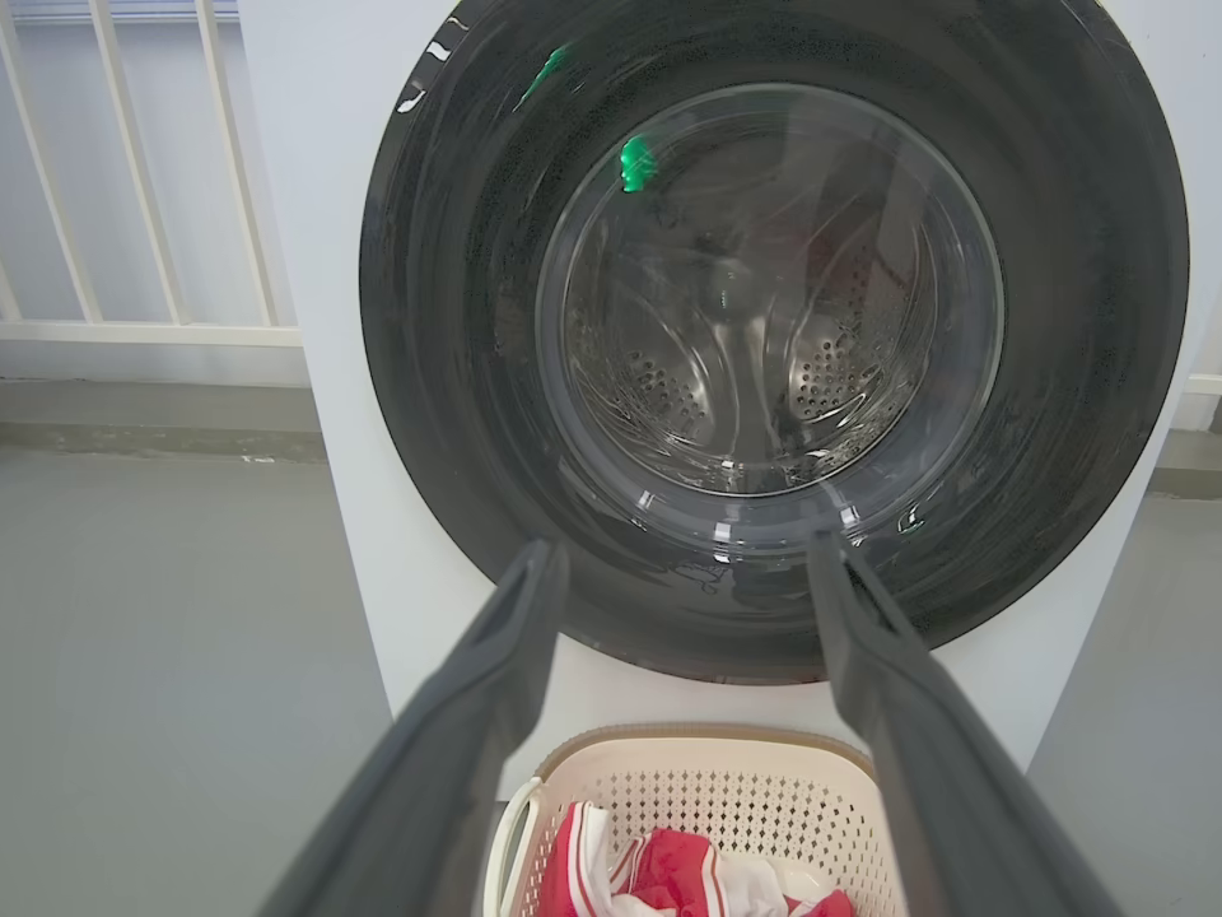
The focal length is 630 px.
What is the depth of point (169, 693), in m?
0.69
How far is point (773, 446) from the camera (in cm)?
46.6
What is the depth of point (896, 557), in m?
0.43
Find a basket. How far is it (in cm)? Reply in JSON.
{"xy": [708, 764], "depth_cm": 53.0}
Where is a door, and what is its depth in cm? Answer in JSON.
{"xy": [1077, 320], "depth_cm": 35.0}
